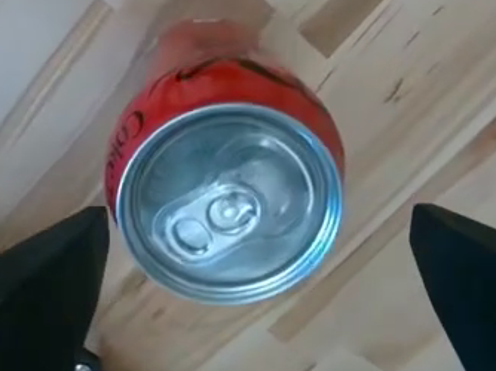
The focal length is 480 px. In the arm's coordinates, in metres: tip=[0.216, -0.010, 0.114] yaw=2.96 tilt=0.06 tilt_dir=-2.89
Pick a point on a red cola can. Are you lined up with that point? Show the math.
Red cola can: pixel (224, 169)
Spot straight below the gripper: (260, 215)
Gap right in the picture ≈ -0.008 m
Gap up in the picture ≈ 0.012 m
Picture right, in the arm's axes = (cos(yaw), sin(yaw)) = (cos(2.96), sin(2.96)) = (-0.984, 0.181)
Picture up, in the arm's axes = (-sin(yaw), cos(yaw)) = (-0.181, -0.984)
Move = gap right × picture right + gap up × picture up = -0.008 × (-0.984, 0.181) + 0.012 × (-0.181, -0.984) = (0.006, -0.013) m
Goal = tip + move = (0.216, -0.010) + (0.006, -0.013) = (0.222, -0.023) m
Distance to move = √(0.006² + (-0.013)²) = 0.014 m
Lined up (within 0.02 m)? 0.014 < 0.02, so yes
